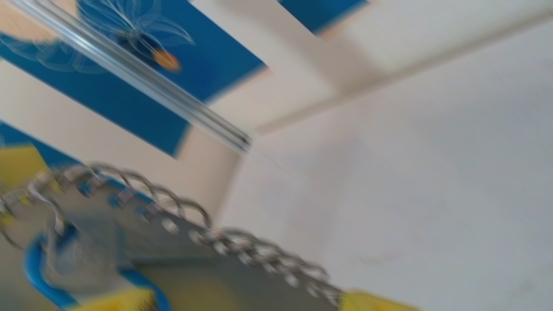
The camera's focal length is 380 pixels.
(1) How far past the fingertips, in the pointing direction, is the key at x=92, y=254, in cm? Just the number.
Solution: 2.1
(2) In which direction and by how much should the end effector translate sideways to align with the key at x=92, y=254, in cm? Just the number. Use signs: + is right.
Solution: -4.7
